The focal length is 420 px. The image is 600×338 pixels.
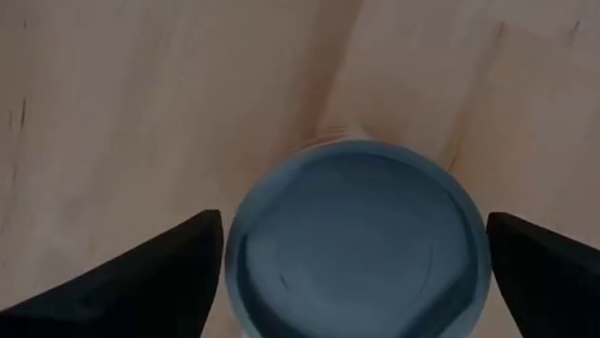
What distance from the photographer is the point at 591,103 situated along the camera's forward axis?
0.482 ft

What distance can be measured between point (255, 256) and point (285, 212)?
0.047 feet

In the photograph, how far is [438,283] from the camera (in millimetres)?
107

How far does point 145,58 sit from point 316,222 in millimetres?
99

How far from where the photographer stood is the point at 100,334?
58 mm

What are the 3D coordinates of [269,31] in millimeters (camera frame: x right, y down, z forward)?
(-11, -51, 153)

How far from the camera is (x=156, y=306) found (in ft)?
0.24

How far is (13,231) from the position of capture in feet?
0.58

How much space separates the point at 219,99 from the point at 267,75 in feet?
0.07

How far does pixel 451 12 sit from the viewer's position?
5.74 inches

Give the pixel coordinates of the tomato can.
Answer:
(353, 262)

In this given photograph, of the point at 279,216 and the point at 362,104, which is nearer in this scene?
the point at 279,216

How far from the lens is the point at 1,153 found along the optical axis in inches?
6.74

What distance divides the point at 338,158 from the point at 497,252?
45 millimetres

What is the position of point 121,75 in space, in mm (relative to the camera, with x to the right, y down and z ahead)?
(-68, -36, 161)

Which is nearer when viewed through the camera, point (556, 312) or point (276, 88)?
point (556, 312)

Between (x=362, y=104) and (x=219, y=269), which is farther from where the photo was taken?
(x=362, y=104)

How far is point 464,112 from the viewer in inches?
5.97
